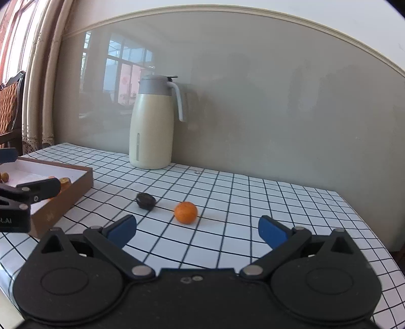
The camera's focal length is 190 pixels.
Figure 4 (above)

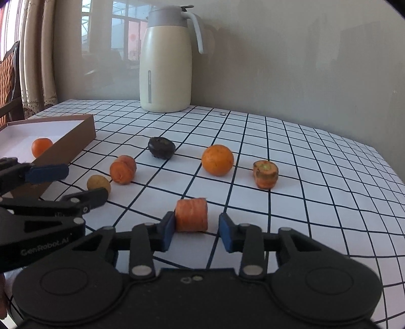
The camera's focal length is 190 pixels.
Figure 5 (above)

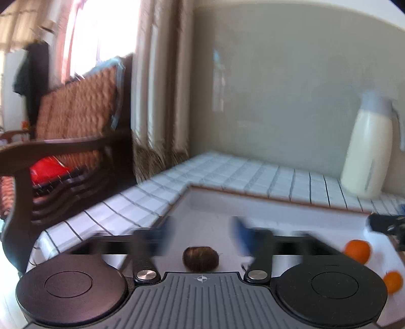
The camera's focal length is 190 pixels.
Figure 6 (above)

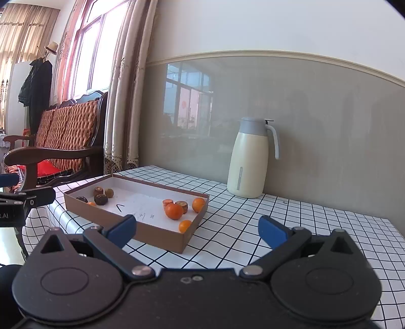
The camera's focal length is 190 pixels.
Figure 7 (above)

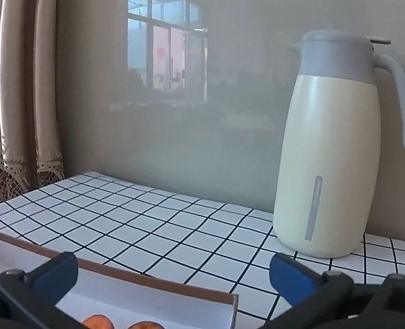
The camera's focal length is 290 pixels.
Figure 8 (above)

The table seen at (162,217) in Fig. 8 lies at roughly 435 mm from the camera.
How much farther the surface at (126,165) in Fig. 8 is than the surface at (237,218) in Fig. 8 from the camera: 168 mm.
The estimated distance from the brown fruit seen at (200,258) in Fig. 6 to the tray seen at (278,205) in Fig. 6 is 149 mm.
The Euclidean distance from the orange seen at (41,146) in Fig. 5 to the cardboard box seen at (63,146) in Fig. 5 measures 55 mm.
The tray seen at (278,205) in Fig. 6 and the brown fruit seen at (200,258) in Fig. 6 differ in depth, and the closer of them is the brown fruit.
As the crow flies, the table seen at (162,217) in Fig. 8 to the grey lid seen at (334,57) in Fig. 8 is 321 mm.
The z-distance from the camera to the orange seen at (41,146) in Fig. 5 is 222 mm.
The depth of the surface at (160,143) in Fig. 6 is 600 mm.
